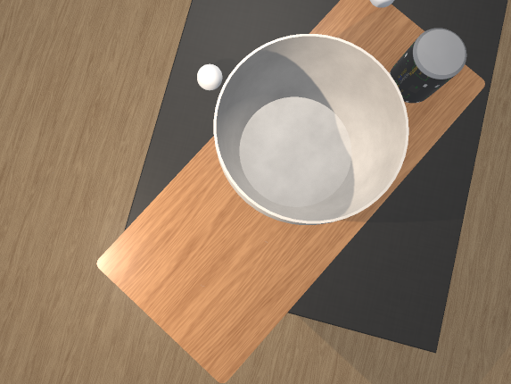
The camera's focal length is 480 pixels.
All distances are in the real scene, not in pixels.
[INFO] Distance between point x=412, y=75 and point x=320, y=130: 15.3 centimeters
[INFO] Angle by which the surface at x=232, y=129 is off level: 67°
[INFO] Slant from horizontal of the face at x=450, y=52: 0°
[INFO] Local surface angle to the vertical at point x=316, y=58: 8°
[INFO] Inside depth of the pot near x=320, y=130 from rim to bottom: 14.1 centimeters
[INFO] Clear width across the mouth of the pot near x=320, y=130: 24.1 centimeters
